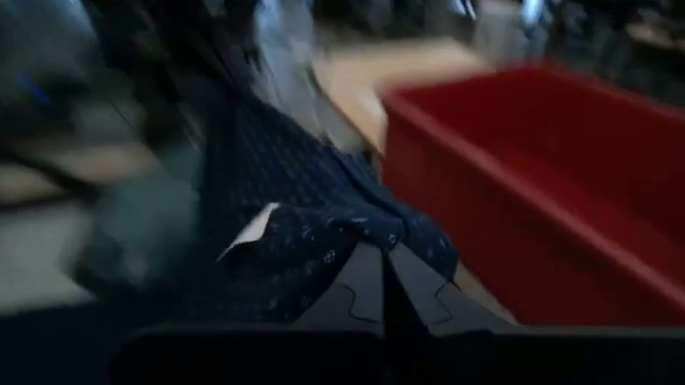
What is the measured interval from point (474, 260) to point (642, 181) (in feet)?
1.213

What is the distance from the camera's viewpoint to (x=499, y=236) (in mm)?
468

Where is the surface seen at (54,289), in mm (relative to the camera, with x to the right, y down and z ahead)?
(-444, 146, 525)

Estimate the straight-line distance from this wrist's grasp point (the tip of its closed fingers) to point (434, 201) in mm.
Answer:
485

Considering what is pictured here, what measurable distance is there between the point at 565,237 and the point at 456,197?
0.169 metres

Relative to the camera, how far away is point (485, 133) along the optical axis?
2.690 ft

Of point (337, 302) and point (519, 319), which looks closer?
point (337, 302)

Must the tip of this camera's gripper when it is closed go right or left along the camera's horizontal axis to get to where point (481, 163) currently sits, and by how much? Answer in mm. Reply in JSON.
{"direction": "right", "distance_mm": 166}

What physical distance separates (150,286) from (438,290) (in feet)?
1.856

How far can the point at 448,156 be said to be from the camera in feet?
1.663

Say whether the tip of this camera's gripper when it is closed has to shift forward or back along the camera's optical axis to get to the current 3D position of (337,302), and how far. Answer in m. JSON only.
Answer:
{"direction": "back", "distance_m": 0.043}

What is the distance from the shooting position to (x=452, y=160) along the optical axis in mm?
502

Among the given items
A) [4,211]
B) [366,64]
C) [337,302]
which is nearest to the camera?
[337,302]

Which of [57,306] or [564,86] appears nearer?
[57,306]

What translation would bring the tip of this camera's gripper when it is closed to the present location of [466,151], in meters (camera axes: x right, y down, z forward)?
(0.154, -0.076, 0.355)

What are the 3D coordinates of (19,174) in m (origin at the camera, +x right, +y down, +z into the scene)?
(-0.657, -0.039, 0.696)

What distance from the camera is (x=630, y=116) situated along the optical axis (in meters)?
0.608

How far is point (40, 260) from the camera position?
0.562 metres

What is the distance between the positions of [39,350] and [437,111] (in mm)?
760

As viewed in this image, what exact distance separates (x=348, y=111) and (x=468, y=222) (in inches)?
22.89

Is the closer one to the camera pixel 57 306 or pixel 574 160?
pixel 57 306

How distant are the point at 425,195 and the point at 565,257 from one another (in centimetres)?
24.4

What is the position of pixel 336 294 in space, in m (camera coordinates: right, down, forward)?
(-0.001, 0.020, 0.069)

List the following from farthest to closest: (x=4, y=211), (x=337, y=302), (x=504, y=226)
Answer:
(x=4, y=211) → (x=504, y=226) → (x=337, y=302)

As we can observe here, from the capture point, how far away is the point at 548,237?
1.296 feet

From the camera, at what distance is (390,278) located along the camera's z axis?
0.086 meters

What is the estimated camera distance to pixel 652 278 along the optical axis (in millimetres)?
305
